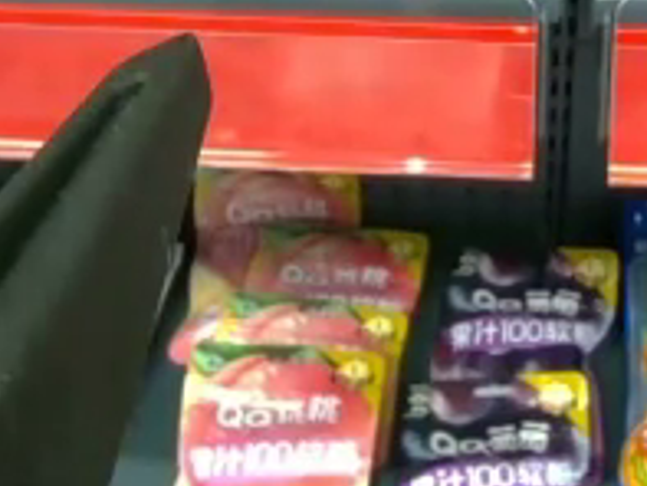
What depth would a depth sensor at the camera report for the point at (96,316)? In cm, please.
The camera is 10.1 centimetres from the point at (96,316).
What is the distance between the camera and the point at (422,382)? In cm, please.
It's roughly 65.9 centimetres from the lens.
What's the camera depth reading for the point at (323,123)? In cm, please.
It's about 27.0 centimetres away.
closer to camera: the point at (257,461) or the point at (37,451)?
The point at (37,451) is closer to the camera.
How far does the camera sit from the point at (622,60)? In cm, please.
Around 24.7 centimetres.
